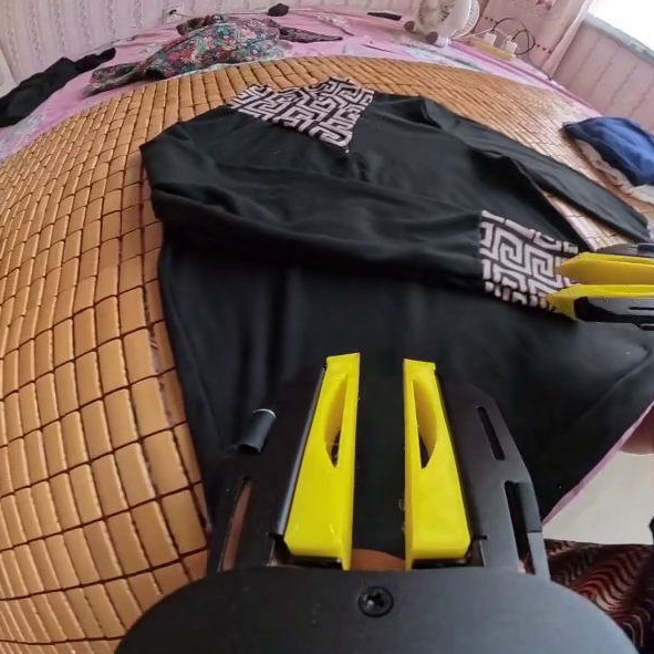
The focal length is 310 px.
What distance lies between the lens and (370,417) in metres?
0.194

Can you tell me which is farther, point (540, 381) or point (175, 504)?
point (540, 381)

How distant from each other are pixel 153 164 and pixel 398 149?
0.950 ft

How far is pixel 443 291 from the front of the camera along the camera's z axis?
0.808ft

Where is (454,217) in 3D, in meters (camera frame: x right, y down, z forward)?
(0.126, -0.115, 0.291)

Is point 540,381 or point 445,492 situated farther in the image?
point 540,381

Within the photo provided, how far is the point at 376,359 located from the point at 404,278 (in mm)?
77

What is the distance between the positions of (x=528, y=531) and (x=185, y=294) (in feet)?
0.809

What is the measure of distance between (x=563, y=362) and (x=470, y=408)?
7.76 inches

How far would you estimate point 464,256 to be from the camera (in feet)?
0.863

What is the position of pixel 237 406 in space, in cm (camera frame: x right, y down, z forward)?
(-5.9, 5.0, 19.7)

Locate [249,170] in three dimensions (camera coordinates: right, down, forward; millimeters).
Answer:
(-86, -163, 307)

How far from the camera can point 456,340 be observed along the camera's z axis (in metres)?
0.224

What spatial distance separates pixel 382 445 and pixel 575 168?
617mm

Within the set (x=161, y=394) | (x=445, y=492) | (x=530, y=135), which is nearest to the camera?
(x=445, y=492)

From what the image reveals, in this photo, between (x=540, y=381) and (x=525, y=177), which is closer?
(x=540, y=381)

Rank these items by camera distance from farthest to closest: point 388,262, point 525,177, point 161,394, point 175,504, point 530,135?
point 530,135, point 525,177, point 388,262, point 161,394, point 175,504

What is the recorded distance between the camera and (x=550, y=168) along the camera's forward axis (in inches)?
14.95

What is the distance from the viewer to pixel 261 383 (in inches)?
8.06

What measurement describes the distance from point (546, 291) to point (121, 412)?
1.200ft

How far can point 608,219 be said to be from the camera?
0.331 metres

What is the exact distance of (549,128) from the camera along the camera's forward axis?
0.503 meters

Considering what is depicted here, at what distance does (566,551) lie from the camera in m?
0.308
